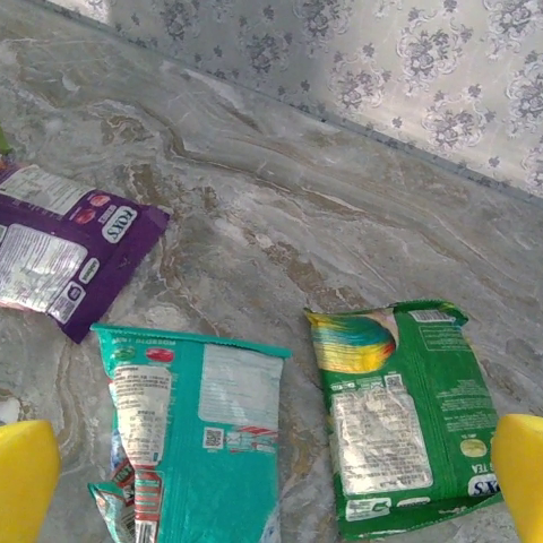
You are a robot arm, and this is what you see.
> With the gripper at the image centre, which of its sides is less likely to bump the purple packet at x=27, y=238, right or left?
right
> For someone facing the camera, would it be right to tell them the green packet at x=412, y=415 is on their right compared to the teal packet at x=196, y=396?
no
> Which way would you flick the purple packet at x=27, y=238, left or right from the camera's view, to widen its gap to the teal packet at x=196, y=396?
left
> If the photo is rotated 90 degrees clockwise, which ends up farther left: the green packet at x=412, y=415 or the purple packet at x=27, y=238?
the green packet
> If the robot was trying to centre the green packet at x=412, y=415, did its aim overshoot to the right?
no
